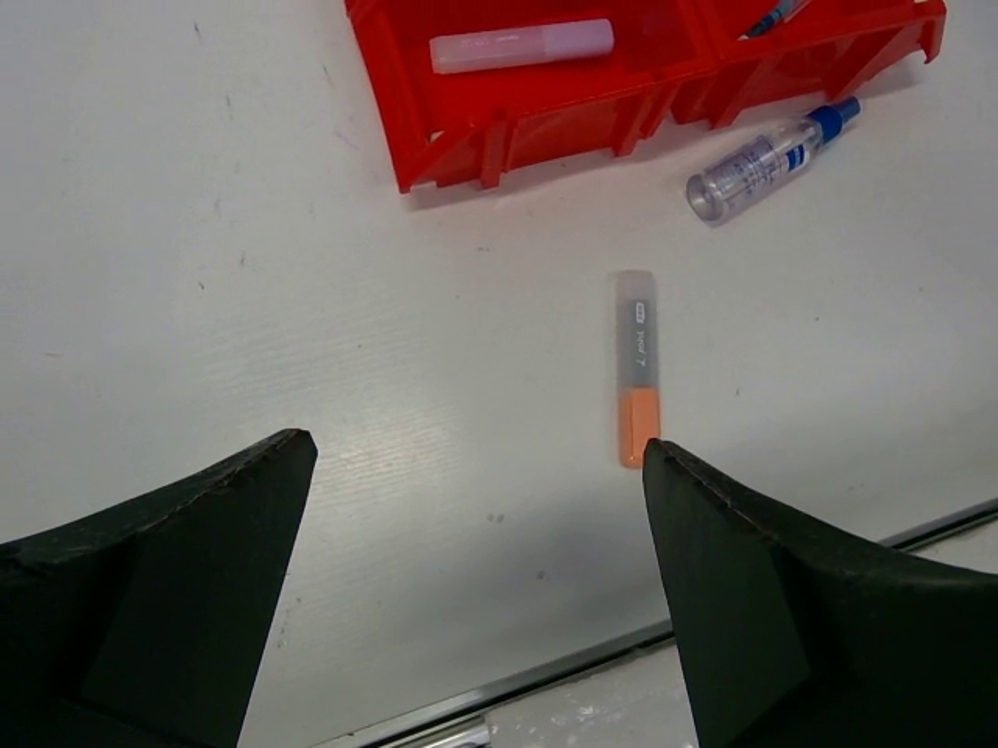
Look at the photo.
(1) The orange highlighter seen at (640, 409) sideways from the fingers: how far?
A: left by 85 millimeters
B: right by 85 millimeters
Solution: B: right by 85 millimeters
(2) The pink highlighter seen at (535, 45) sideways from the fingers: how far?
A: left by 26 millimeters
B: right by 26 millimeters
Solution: B: right by 26 millimeters
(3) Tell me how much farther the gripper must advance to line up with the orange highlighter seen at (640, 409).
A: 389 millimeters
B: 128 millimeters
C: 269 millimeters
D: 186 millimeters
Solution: B: 128 millimeters
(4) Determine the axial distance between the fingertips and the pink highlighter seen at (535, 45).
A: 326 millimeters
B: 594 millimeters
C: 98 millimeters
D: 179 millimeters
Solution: A: 326 millimeters
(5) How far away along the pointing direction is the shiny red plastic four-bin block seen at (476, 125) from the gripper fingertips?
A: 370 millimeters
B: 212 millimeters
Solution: B: 212 millimeters
